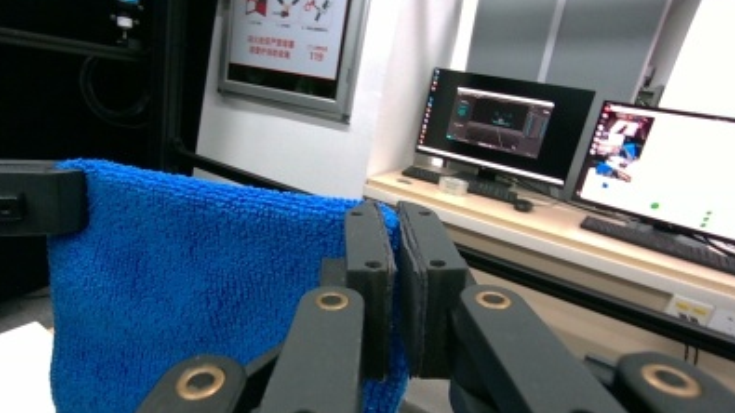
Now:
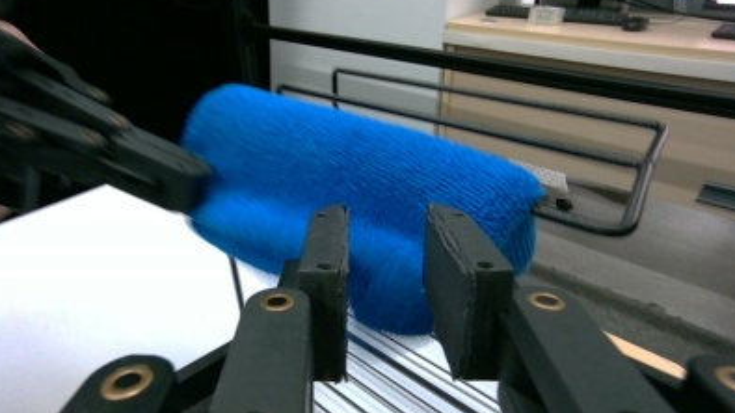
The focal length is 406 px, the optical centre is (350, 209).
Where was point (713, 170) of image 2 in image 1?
[591, 343]
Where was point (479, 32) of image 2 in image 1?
[395, 192]
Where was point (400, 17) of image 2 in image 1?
[325, 166]
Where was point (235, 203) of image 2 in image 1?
moved
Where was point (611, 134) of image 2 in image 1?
hidden
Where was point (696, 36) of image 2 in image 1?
[568, 223]
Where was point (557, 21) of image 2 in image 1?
[462, 192]
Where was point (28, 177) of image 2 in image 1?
moved
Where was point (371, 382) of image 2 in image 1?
out of view
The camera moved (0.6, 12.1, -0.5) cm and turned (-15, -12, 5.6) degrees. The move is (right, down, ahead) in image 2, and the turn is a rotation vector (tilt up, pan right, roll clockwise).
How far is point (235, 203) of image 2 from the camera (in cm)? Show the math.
Same point in image 1: it moved, so can't triangulate
Depth ≈ 17.7 cm
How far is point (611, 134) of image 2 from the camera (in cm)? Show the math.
Same point in image 1: hidden, so can't triangulate
Depth ≈ 119.7 cm
